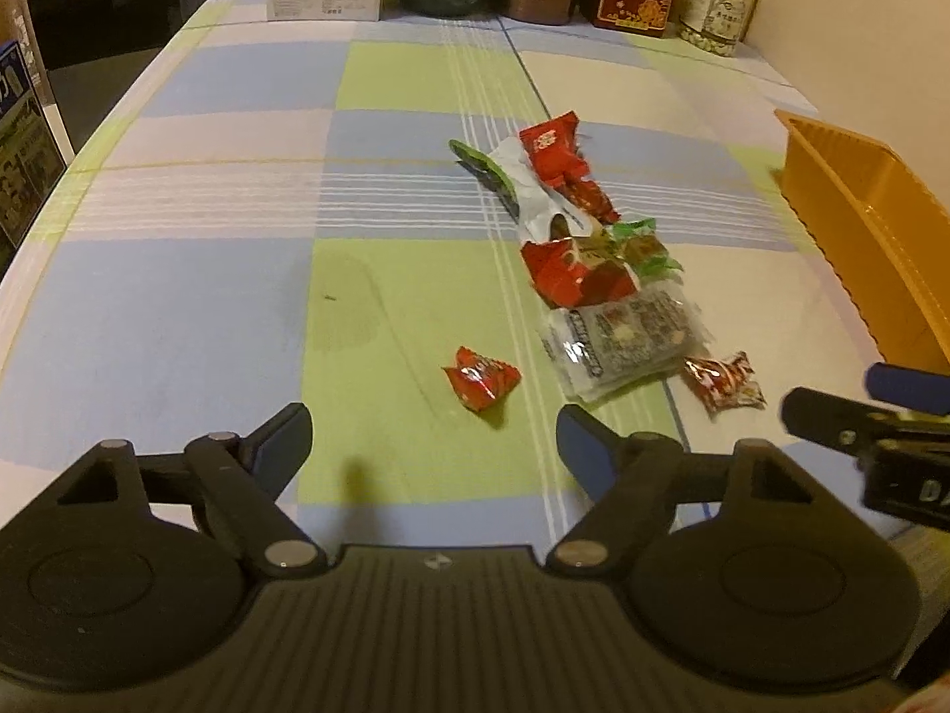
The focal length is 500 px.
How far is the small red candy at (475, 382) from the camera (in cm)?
21.7
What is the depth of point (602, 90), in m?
0.440
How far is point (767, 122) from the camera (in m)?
0.454
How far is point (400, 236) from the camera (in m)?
0.280
